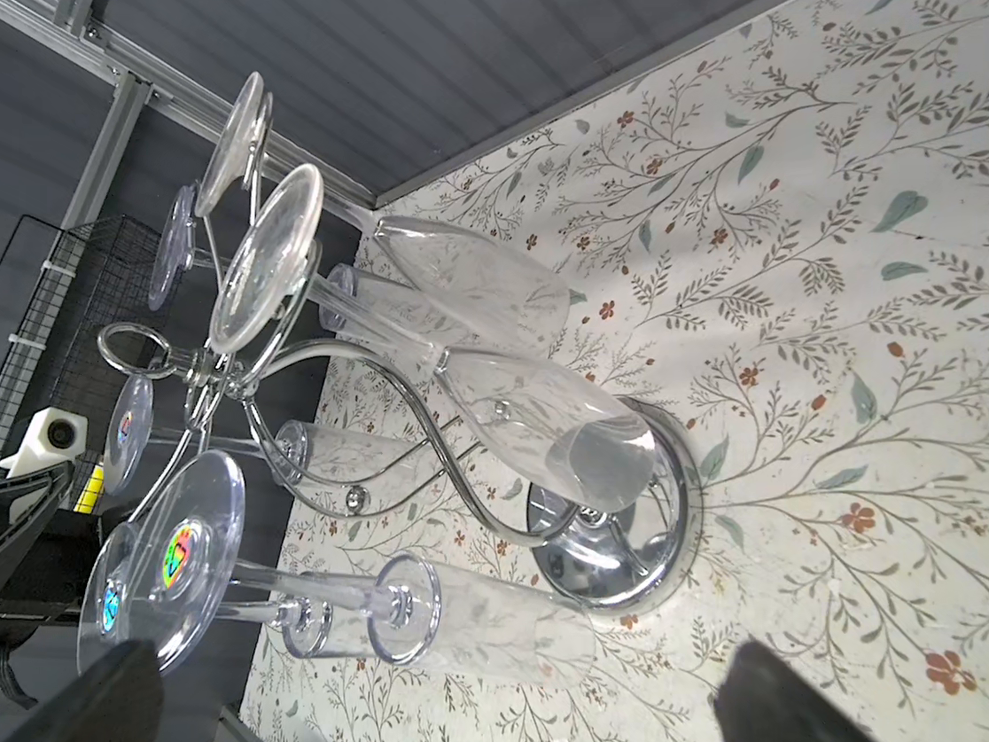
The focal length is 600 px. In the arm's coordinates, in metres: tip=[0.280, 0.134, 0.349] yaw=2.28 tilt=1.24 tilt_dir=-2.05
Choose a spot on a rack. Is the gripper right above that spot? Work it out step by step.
Rack: at (611, 553)
Going straight down, the gripper lands at: (956, 737)
Error right in the picture ≈ -0.161 m
Error up in the picture ≈ 0.112 m
Picture right, in the arm's axes = (cos(yaw), sin(yaw)) = (cos(2.28), sin(2.28)) = (-0.651, 0.759)
Picture up, in the arm's axes = (-sin(yaw), cos(yaw)) = (-0.759, -0.651)
Move = error right × picture right + error up × picture up = -0.161 × (-0.651, 0.759) + 0.112 × (-0.759, -0.651) = (0.020, -0.195) m
New position = tip + move = (0.280, 0.134) + (0.020, -0.195) = (0.300, -0.061) m
Distance to move = √(0.020² + (-0.195)²) = 0.196 m
Lined up (within 0.02 m)? 0.196 ≥ 0.02, so no
